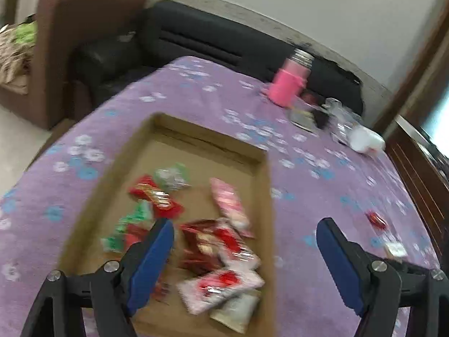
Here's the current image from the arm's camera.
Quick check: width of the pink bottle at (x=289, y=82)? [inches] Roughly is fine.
4
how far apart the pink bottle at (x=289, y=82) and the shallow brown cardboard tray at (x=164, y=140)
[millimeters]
438
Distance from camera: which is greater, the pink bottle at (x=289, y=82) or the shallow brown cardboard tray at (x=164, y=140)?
pink bottle
